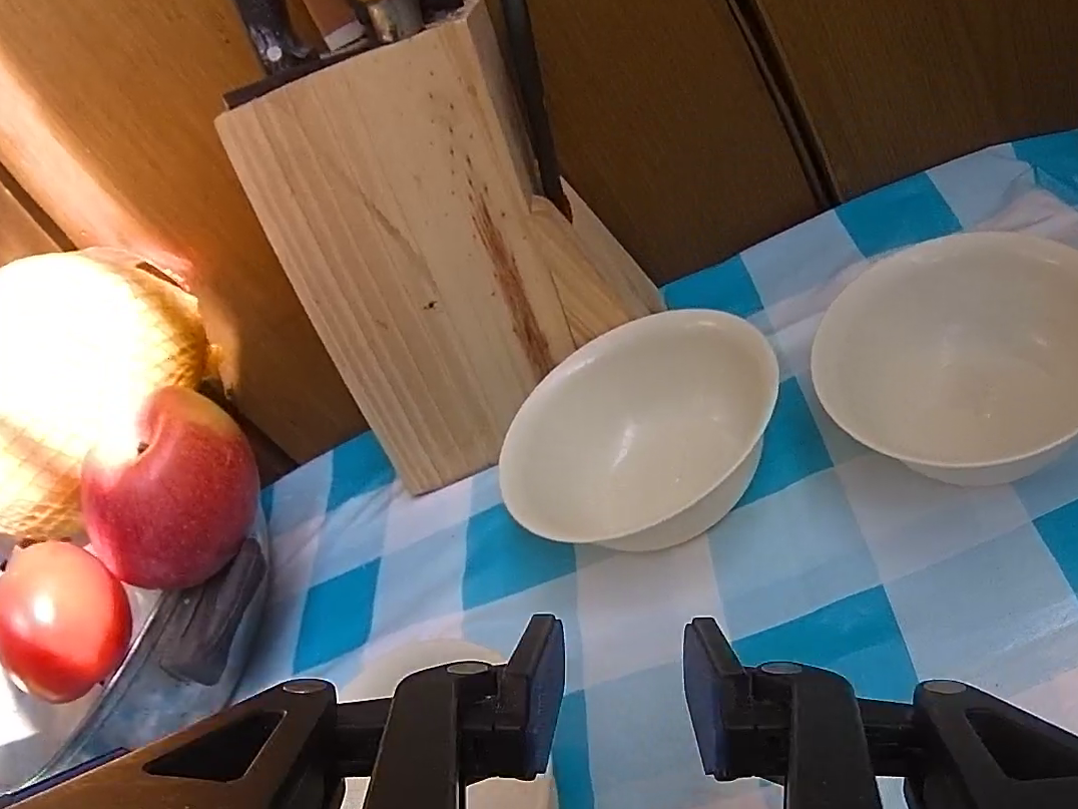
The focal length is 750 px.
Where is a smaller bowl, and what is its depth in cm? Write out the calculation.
Location: (635, 442)
Edge pixels: (604, 545), (670, 311)
Span in the image = √((670 − 604)² + (545 − 311)²) = 243 px
True span ≈ 10.3 cm
Depth = focal length × true span ÷ span in the image = 750 × 10.3 ÷ 243 = 31.8 cm
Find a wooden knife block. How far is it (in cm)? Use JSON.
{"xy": [385, 170], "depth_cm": 27.1}
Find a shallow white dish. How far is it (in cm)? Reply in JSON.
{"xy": [969, 352], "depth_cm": 27.0}
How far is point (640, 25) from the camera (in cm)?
31.0
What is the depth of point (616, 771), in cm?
24.0
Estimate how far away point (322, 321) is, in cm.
31.5
